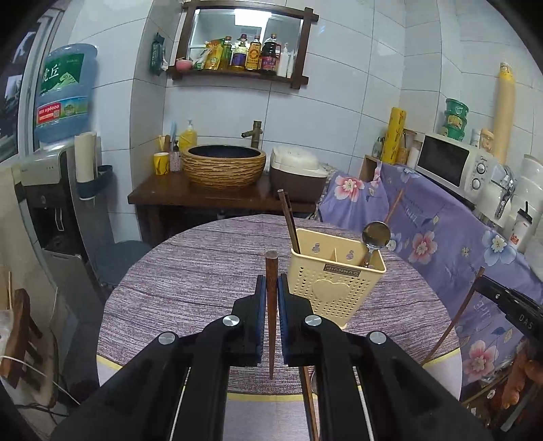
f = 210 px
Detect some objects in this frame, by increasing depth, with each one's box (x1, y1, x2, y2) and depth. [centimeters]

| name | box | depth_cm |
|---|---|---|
| cream plastic utensil basket | [287, 228, 386, 329] | 27.7 |
| metal ladle | [360, 221, 391, 268] | 28.7 |
| rice cooker | [269, 146, 328, 203] | 74.1 |
| woven vessel sink | [182, 145, 266, 189] | 74.3 |
| yellow cup | [153, 152, 169, 175] | 90.7 |
| yellow soap bottle | [179, 119, 198, 152] | 97.9 |

